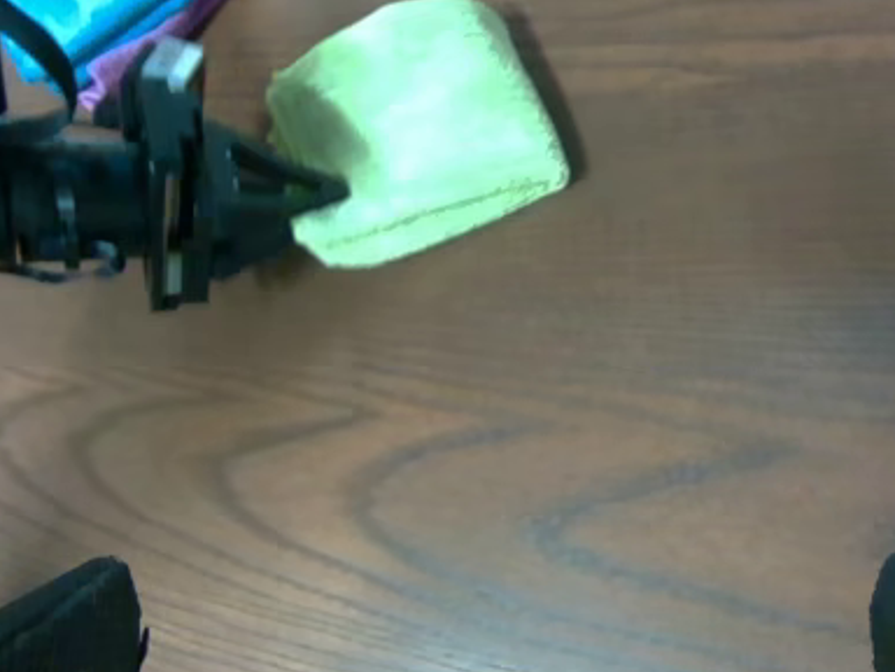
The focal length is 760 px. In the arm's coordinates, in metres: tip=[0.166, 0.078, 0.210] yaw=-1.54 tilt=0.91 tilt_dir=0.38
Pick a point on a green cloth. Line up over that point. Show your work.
Green cloth: at (404, 108)
Where the gripper would land: (733, 644)
Error right in the picture ≈ -0.129 m
Error up in the picture ≈ 0.255 m
Picture right, in the arm's axes = (cos(yaw), sin(yaw)) = (cos(-1.54), sin(-1.54)) = (0.031, -1.000)
Picture up, in the arm's axes = (-sin(yaw), cos(yaw)) = (1.000, 0.031)
Move = error right × picture right + error up × picture up = -0.129 × (0.031, -1.000) + 0.255 × (1.000, 0.031) = (0.251, 0.137) m
Target = tip + move = (0.166, 0.078) + (0.251, 0.137) = (0.417, 0.215) m
Distance to move = √(0.251² + 0.137²) = 0.286 m
Lined up before moving (within 0.02 m)? 0.286 ≥ 0.02, so no
